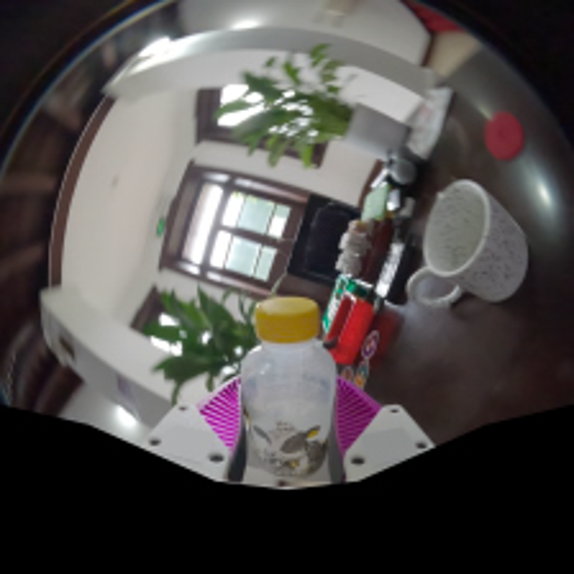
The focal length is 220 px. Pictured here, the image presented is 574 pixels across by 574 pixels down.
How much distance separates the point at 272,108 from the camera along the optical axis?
19.12 inches

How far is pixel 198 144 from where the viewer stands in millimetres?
2967

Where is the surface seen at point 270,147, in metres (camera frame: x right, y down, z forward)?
(-0.062, -0.493, 0.685)

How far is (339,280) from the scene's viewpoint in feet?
1.925

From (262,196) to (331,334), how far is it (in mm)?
3467

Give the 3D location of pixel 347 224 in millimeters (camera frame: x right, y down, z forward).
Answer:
(263, -275, 943)

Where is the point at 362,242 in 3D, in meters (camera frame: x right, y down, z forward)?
(0.177, -0.104, 0.504)

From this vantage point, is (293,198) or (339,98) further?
(293,198)

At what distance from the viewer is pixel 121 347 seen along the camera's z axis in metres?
1.208

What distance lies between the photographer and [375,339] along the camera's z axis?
0.399 m

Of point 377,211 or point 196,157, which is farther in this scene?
point 196,157

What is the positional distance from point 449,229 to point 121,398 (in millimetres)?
1800

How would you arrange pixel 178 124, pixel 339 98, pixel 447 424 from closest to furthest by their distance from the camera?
pixel 447 424 < pixel 339 98 < pixel 178 124

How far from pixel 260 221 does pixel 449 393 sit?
12.242 feet

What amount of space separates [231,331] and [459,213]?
0.498 metres

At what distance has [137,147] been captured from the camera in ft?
6.535

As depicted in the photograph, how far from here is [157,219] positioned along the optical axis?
3179 millimetres

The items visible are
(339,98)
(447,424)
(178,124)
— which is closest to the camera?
(447,424)

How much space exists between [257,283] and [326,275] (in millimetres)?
2888

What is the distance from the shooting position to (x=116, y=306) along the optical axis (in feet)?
8.809

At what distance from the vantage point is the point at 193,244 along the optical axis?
145.68 inches

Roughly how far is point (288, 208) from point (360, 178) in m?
1.287

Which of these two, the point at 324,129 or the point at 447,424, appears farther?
the point at 324,129
